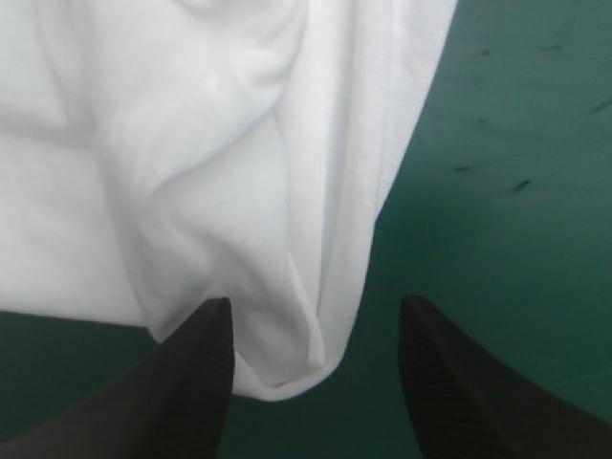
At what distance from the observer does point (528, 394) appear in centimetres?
7.5

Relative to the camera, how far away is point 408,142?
0.141m

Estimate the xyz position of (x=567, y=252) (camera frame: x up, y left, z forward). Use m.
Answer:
(-0.014, -0.082, 0.149)

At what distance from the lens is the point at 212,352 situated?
101 mm

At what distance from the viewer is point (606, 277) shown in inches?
5.95

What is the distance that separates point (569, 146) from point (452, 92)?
39 millimetres

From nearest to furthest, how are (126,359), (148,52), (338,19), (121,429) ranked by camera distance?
(121,429) → (148,52) → (338,19) → (126,359)

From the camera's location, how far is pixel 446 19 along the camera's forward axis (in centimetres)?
13.1

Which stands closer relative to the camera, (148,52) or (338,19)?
(148,52)

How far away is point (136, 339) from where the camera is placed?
0.158 metres

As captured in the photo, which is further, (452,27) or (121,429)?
(452,27)

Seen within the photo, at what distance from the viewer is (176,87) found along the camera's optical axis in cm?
9.9

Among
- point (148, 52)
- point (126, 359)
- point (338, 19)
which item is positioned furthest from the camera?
point (126, 359)

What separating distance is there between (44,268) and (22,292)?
0.011 meters

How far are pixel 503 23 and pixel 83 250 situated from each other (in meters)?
0.142

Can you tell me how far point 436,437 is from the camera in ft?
0.304

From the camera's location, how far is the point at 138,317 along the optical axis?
0.154 metres

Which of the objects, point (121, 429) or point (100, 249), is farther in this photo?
point (100, 249)

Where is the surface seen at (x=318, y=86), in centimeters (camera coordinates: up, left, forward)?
(3.4, -0.4, 13.1)

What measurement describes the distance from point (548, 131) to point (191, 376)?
0.120 metres

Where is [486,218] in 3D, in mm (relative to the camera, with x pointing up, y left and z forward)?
(-3, -56, 147)

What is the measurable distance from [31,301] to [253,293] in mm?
78

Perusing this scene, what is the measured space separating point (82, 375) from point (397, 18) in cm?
15.1
